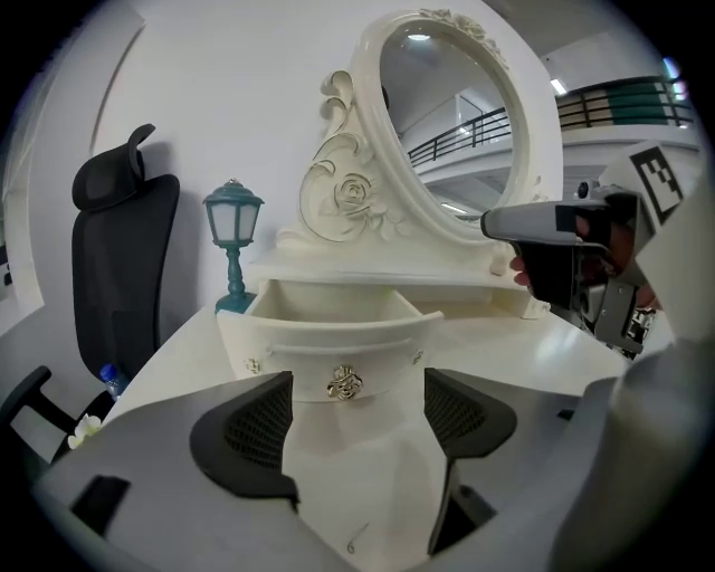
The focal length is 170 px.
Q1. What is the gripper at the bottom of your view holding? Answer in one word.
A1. Nothing

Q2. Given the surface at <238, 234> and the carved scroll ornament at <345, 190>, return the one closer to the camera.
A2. surface at <238, 234>

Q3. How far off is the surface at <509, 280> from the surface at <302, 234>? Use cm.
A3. 41.3

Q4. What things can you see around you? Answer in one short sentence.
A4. I see a white dressing table with an open drawer and an oval mirror, a teal lantern-style lamp, a black office chair, a bottle with a blue cap, and another gripper device on the right.

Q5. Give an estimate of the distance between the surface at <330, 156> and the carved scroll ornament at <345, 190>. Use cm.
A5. 6.5

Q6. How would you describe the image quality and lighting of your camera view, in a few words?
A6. Brightly lit, slightly soft, with fisheye distortion and dark corners.

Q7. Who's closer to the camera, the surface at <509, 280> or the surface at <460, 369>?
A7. surface at <460, 369>

